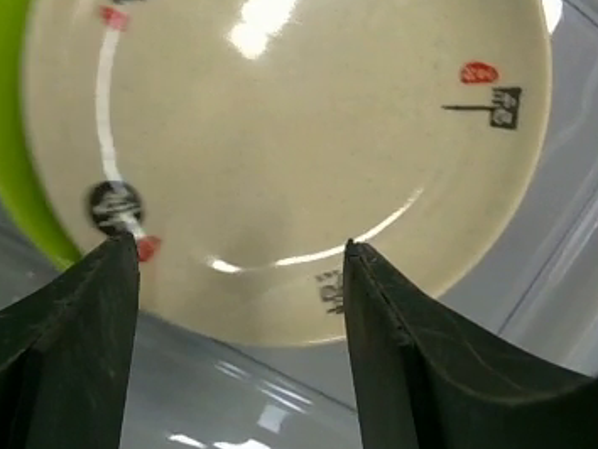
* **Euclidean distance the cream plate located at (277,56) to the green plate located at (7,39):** 0.075 m
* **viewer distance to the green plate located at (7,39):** 0.169 m
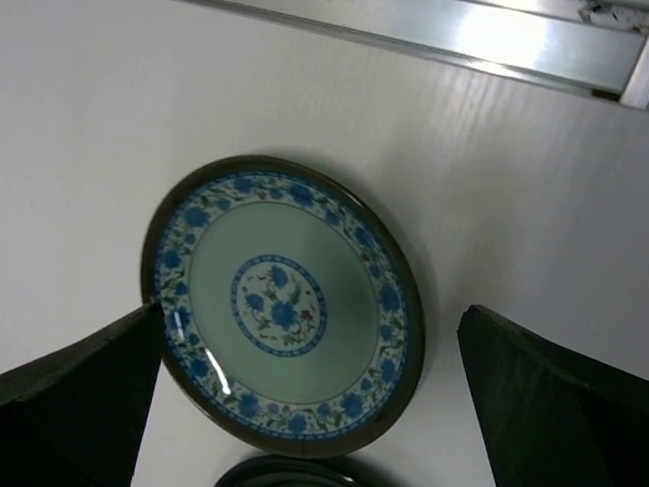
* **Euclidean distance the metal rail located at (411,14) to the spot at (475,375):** 0.135 m
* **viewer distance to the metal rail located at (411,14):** 0.187 m
